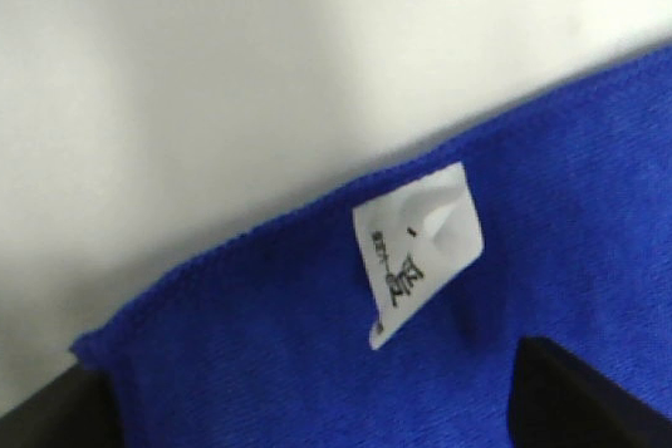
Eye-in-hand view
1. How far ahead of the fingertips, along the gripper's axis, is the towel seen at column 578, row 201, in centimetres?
2.9
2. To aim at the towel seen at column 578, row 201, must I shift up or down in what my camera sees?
up
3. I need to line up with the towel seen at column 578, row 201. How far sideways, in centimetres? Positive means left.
-5.7
